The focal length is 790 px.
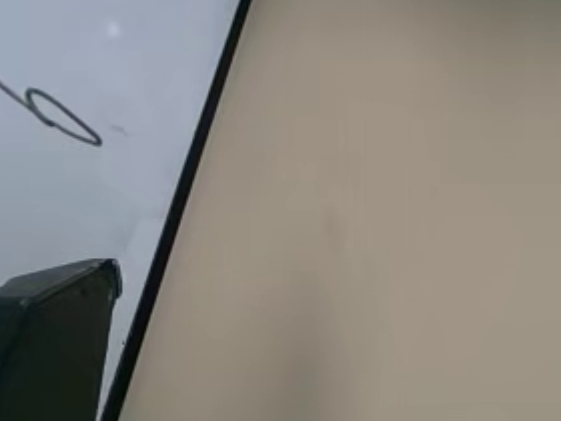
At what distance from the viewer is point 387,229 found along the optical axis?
0.247 metres

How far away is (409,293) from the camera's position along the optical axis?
0.763ft

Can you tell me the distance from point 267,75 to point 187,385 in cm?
12.1

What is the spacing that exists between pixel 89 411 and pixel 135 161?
0.594 ft

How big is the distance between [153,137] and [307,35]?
0.238 feet

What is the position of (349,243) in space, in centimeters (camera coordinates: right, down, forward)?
(2.1, 1.0, 24.5)

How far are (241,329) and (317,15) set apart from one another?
0.444 feet

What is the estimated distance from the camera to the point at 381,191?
256mm

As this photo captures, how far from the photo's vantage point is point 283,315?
23.2 cm

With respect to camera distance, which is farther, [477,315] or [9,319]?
[477,315]

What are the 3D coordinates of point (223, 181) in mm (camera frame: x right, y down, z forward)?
(-19, -9, 262)

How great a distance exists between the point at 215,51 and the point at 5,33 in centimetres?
8.1

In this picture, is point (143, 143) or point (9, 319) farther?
point (143, 143)

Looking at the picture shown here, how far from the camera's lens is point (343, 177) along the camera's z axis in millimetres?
260

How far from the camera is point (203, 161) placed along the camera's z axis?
26.7cm

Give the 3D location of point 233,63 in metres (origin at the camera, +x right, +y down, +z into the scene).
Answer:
(-0.017, -0.054, 0.295)

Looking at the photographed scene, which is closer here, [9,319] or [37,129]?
[9,319]

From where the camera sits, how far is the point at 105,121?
0.265m

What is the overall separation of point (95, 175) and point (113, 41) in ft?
0.177

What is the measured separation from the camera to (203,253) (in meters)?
0.246

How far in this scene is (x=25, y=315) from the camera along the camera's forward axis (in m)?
0.074
